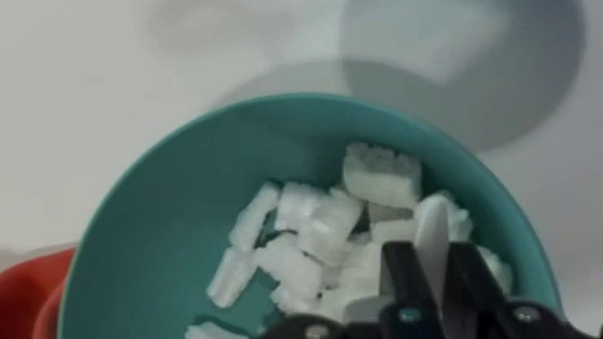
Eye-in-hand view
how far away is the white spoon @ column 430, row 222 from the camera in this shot 172 millimetres
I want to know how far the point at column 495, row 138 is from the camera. 282 millimetres
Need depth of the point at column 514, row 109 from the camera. 283 millimetres
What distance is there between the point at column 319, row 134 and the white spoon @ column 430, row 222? 95 millimetres
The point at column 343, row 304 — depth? 255 millimetres
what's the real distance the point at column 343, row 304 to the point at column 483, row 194 70 millimetres
